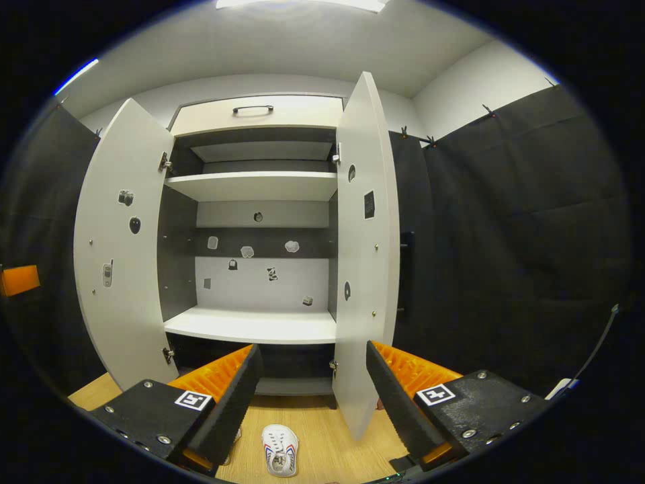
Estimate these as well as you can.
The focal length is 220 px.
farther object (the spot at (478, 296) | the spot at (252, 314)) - the spot at (478, 296)
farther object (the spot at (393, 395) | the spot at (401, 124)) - the spot at (401, 124)
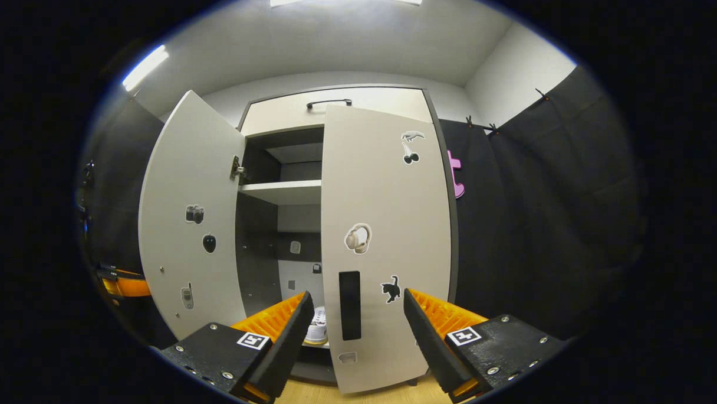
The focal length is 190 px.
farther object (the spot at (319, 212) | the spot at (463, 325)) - the spot at (319, 212)
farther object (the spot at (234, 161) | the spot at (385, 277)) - the spot at (234, 161)
